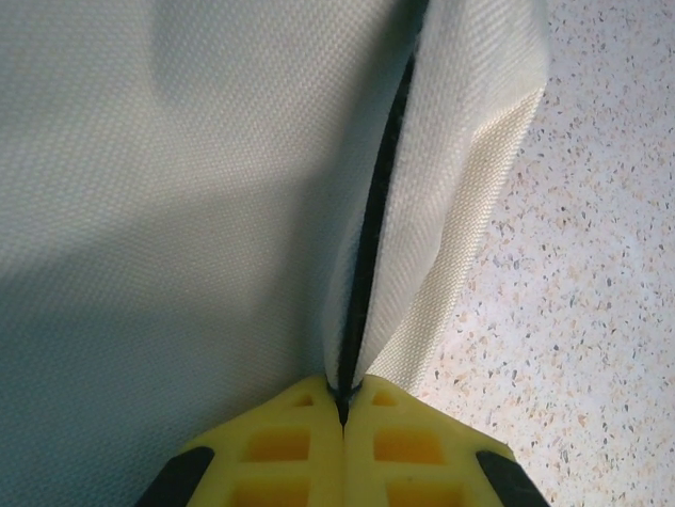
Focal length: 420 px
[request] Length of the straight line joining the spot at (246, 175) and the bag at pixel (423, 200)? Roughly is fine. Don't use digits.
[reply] Thirty-seven millimetres.
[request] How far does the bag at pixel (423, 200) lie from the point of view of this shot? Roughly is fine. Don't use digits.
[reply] Eighty-six millimetres.
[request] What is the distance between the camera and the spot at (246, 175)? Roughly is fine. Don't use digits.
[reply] Eighty-seven millimetres.
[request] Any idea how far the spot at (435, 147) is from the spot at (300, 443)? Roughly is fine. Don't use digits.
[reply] Sixty-one millimetres.
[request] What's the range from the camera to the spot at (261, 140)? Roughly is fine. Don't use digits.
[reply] Eighty-five millimetres.
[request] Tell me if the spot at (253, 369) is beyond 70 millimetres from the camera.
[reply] Yep.
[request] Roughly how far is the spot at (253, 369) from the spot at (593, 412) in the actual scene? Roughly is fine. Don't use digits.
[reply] One hundred fifty-five millimetres.
